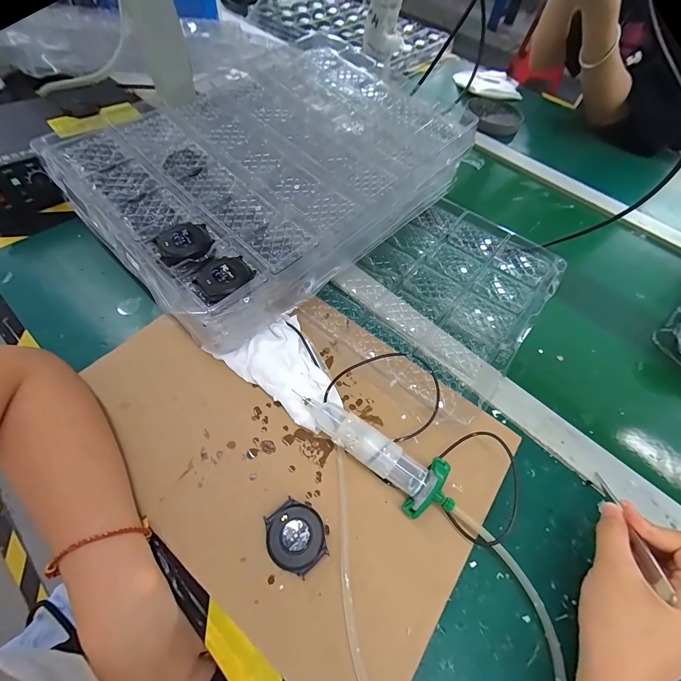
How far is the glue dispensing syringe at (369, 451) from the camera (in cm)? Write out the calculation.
Opposite edges: (304, 398), (421, 514)
Real span ≈ 14.2 cm
Apparent span = √((421 − 304)² + (514 − 398)²) = 165 px
Focal length ≈ 330 px
Distance = focal length × real span / apparent span = 330 × 14.2 / 165 = 28.4 cm
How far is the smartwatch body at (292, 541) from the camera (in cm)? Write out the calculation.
Opposite edges: (296, 500), (296, 574)
Real span ≈ 5.8 cm
Apparent span = 574 − 500 = 74 px
Distance = focal length × real span / apparent span = 330 × 5.8 / 74 = 25.9 cm
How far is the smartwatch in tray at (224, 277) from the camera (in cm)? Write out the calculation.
Opposite edges: (200, 293), (243, 259)
Real span ≈ 5.0 cm
Apparent span = √((243 − 200)² + (293 − 259)²) = 55 px
Distance = focal length × real span / apparent span = 330 × 5.0 / 55 = 30.0 cm
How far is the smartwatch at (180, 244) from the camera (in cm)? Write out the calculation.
Opposite edges: (160, 259), (211, 237)
Real span ≈ 5.3 cm
Apparent span = √((211 − 160)² + (259 − 237)²) = 56 px
Distance = focal length × real span / apparent span = 330 × 5.3 / 56 = 31.2 cm
